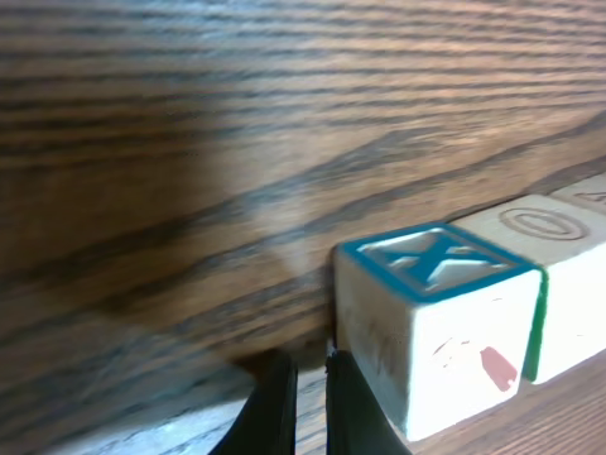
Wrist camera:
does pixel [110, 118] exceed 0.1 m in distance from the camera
Nope.
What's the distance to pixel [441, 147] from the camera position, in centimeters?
Roughly 9.5 cm.
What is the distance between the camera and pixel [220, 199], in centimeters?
Roughly 7.8 cm.
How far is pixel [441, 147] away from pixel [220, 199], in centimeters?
Roughly 5.2 cm.
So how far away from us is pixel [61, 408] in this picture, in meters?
Roughly 0.078 m.
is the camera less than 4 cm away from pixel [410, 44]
Nope.
